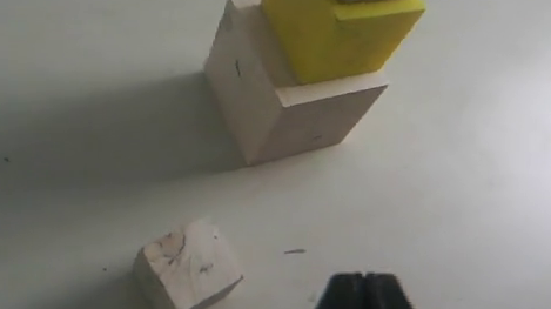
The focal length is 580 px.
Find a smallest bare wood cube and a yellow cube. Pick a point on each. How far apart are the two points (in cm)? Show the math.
Smallest bare wood cube: pixel (186, 270), depth ~ 29.8 cm
Yellow cube: pixel (333, 39), depth ~ 30.2 cm
Difference in the image plane ~ 14.2 cm
Depth difference = 30.2 - 29.8 = 0.4 cm
Straight-line distance = sqrt(difference in the image plane**2 + depth difference**2) = sqrt(14.2**2 + 0.4**2) = 14.2 cm
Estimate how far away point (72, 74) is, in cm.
36.3
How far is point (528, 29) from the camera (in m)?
0.594
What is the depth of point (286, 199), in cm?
38.7
